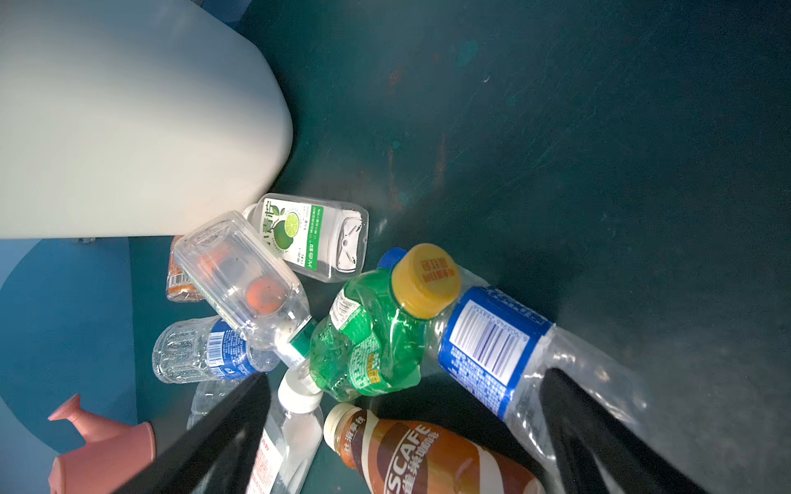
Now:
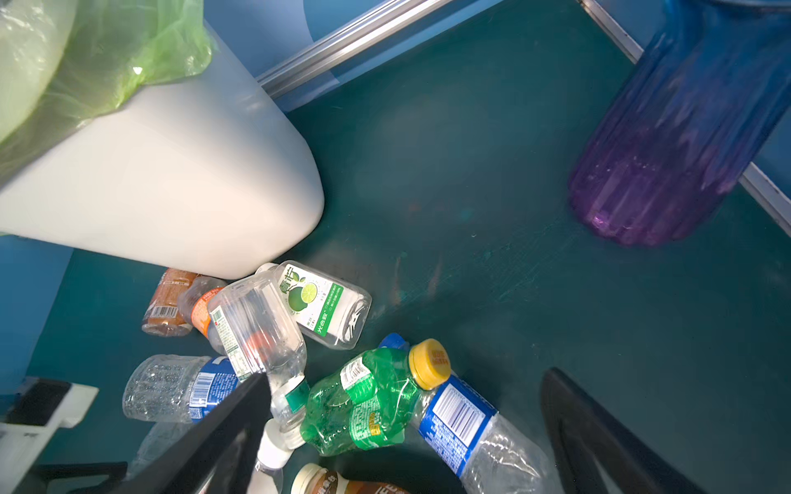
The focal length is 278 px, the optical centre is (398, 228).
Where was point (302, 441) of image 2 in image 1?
[318, 387]
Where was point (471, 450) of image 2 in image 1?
[511, 389]
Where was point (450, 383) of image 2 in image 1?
[470, 299]
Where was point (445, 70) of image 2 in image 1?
out of view
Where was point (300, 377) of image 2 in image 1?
[306, 318]
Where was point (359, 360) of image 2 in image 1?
[341, 293]
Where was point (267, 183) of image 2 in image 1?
[190, 98]
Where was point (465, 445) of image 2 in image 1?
[502, 383]
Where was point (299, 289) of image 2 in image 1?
[282, 223]
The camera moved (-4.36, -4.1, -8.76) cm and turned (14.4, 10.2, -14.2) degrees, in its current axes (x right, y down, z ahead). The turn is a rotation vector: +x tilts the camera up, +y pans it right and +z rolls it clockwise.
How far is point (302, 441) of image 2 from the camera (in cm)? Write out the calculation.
In image 1: (318, 387)
Lens distortion: small, but non-square pixels can throw off triangulation
Depth by eye ~ 26.5 cm
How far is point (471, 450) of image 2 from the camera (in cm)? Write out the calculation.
In image 1: (511, 389)
Lens distortion: small, but non-square pixels can throw off triangulation
Depth by eye ~ 20.0 cm
